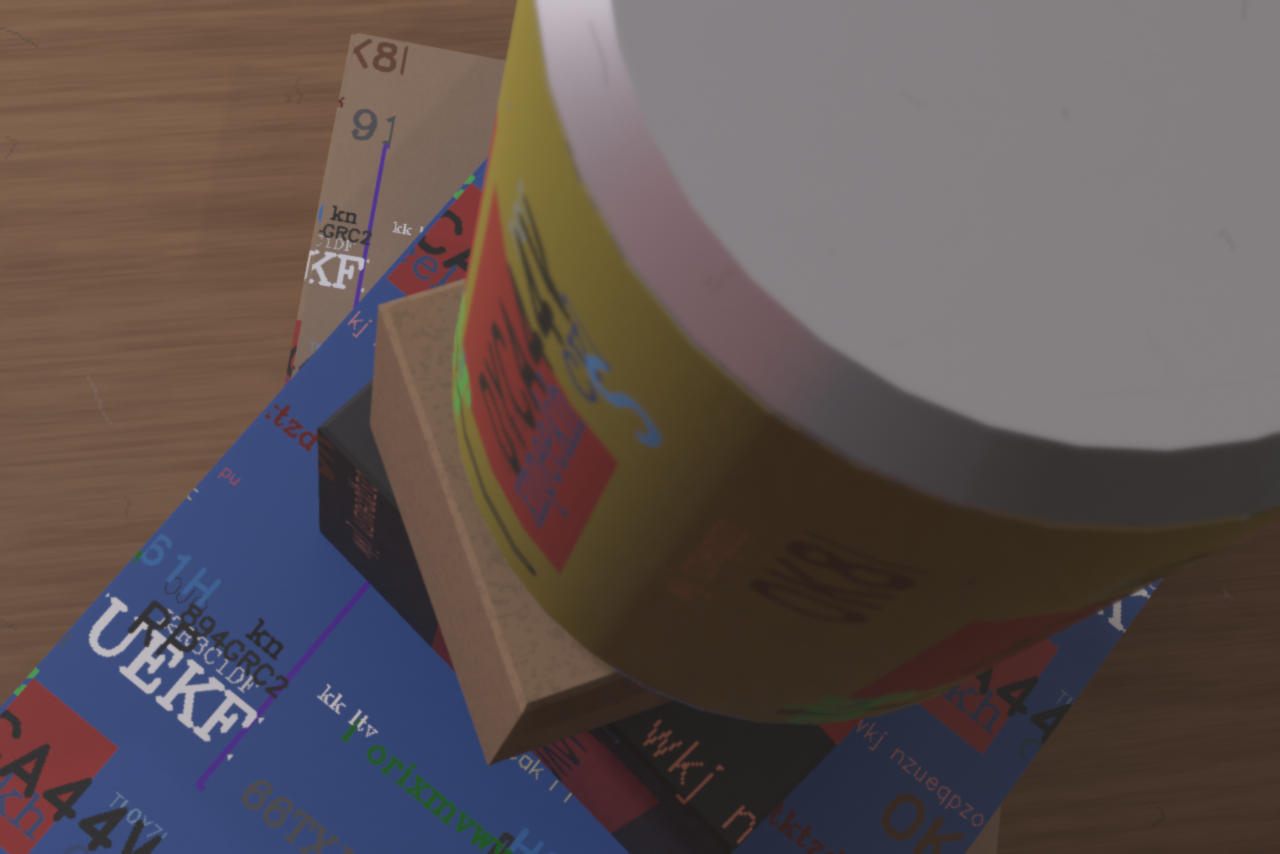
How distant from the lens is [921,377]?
0.458 ft

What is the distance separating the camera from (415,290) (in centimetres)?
38.1

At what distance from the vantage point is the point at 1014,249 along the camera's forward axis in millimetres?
143

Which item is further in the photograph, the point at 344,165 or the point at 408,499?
the point at 344,165

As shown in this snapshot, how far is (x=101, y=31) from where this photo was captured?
0.436 meters

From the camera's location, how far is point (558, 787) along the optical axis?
0.364 meters

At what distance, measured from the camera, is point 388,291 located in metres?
0.381

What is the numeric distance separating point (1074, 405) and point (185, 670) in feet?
0.803

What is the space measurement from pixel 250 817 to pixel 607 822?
5.6cm

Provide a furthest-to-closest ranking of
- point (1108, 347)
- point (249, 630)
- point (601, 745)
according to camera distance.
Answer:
1. point (249, 630)
2. point (601, 745)
3. point (1108, 347)

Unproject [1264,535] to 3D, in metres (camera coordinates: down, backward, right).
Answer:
(0.021, -0.442, 0.121)

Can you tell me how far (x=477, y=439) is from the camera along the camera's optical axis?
0.226m

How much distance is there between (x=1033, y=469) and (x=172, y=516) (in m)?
0.248

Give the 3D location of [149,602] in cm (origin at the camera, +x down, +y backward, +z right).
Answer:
(2.8, -36.3, -7.8)

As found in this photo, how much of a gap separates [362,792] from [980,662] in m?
0.175

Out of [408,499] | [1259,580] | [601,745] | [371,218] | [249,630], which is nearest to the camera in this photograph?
[408,499]

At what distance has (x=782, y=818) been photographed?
368 mm

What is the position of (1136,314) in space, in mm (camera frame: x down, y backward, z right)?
(-7, -143, 31)

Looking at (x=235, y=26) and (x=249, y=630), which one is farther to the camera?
(x=235, y=26)

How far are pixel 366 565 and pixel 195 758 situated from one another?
0.041 m

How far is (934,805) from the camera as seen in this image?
371mm

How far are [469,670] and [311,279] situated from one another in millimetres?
141

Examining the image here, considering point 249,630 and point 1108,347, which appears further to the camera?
point 249,630
